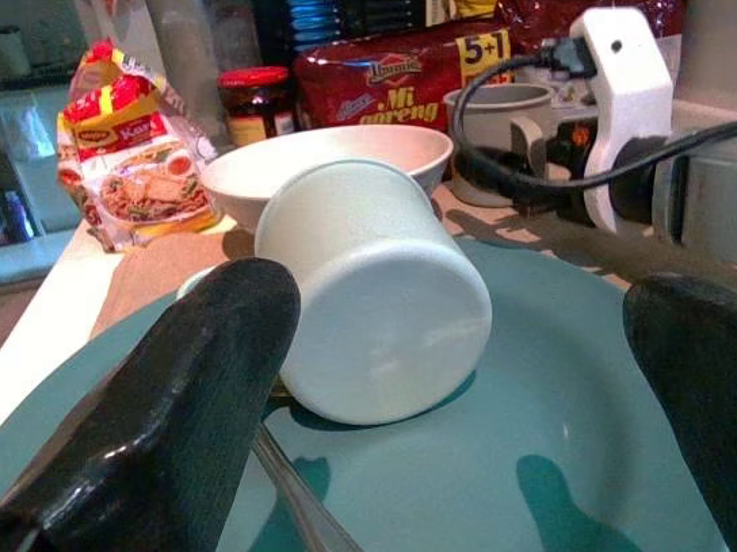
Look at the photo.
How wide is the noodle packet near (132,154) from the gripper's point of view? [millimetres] About 97 millimetres across.
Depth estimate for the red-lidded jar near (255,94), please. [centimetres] Looks like 46.1 centimetres.
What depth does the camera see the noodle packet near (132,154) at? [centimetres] 39.7 centimetres.
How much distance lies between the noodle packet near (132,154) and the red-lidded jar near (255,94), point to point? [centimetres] ~11.3 centimetres
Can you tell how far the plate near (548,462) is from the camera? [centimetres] Somewhere near 17.9 centimetres.
